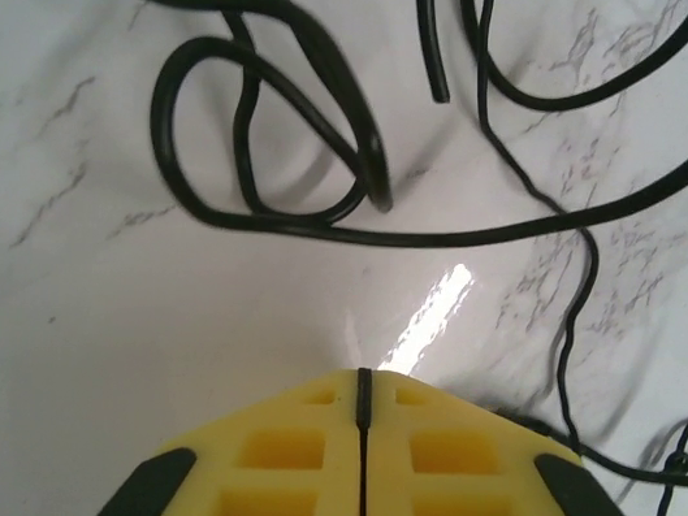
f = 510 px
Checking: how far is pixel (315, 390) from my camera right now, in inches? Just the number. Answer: 3.3
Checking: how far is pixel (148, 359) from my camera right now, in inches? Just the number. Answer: 3.5
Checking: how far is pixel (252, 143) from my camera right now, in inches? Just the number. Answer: 3.5
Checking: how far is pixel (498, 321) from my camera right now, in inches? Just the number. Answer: 4.3
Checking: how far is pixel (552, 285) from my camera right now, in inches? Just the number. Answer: 4.4
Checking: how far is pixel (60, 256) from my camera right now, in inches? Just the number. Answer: 3.2
